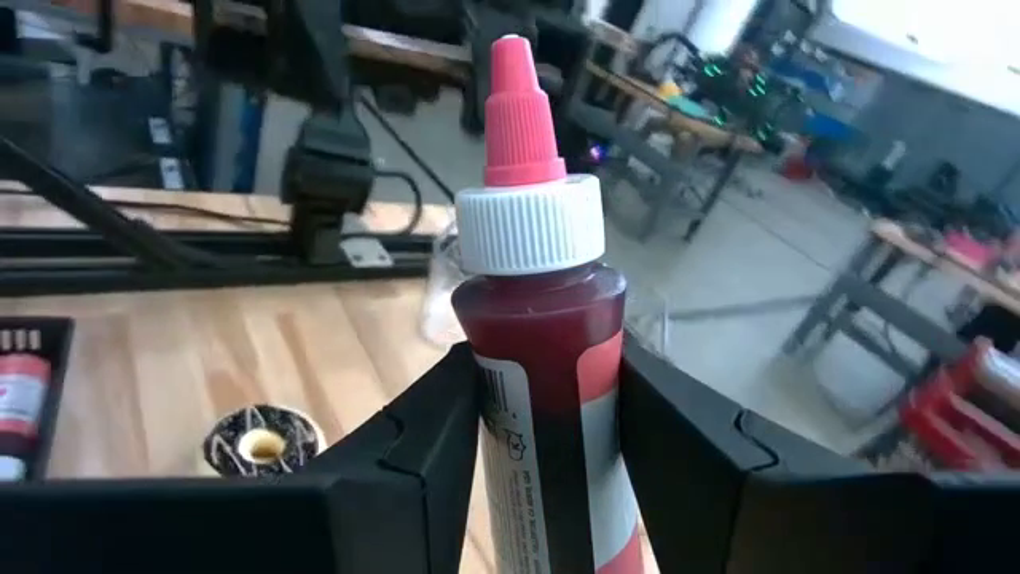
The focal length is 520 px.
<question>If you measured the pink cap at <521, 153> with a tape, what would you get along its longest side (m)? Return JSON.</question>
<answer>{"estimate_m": 0.025}</answer>
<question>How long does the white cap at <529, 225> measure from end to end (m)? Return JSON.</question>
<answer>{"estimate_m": 0.026}</answer>
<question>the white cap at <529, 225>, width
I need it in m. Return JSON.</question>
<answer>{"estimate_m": 0.015}</answer>
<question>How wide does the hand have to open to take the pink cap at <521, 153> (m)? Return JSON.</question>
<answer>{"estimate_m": 0.011}</answer>
